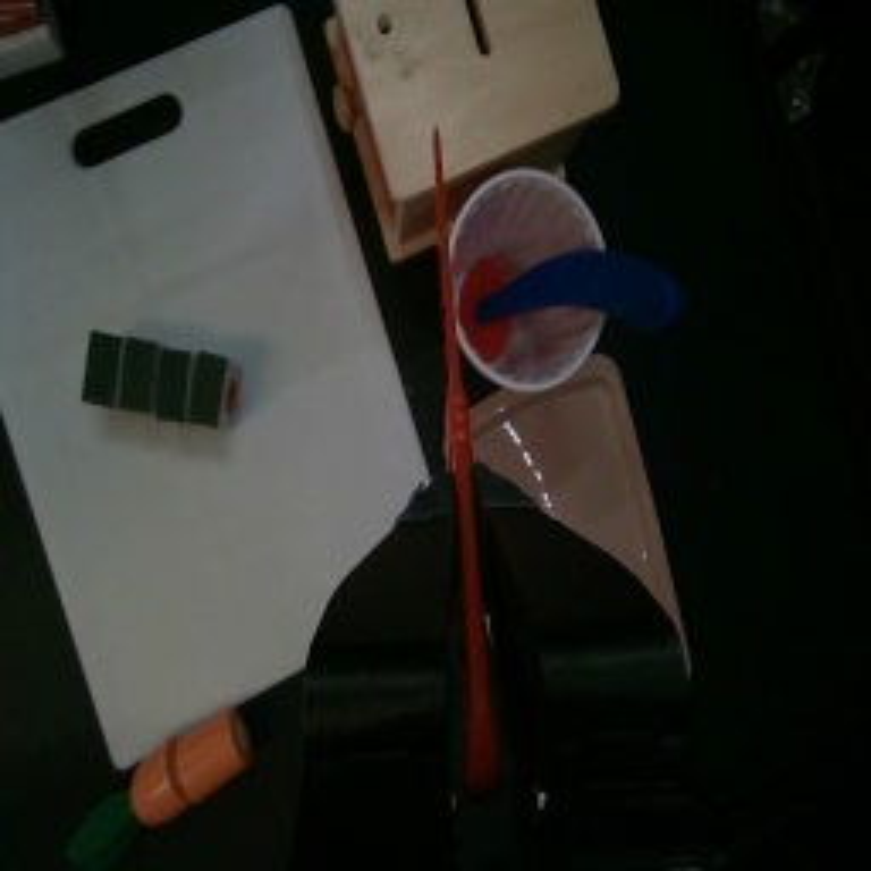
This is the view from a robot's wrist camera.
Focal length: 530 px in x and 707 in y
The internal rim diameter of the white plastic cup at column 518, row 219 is 9 cm.
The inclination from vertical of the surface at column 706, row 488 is 90°.
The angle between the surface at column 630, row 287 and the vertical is 28°.
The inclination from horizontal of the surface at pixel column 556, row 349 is 77°.
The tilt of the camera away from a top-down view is 7°.
